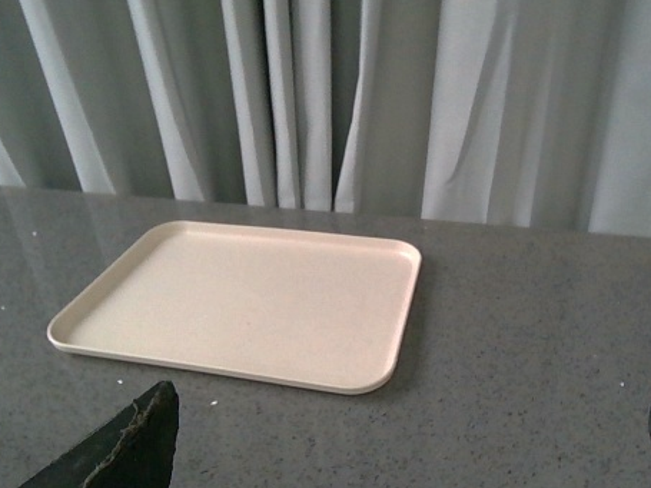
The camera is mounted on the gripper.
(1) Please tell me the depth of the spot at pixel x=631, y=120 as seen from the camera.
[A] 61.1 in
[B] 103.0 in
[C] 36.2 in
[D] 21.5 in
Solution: [D] 21.5 in
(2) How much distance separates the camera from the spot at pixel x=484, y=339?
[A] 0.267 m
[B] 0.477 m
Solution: [B] 0.477 m
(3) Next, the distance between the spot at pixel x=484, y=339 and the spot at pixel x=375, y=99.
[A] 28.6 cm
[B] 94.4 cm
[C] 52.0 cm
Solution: [A] 28.6 cm
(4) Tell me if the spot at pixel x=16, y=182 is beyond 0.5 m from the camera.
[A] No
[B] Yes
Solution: [B] Yes
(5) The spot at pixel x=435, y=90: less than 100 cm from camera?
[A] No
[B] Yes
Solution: [B] Yes
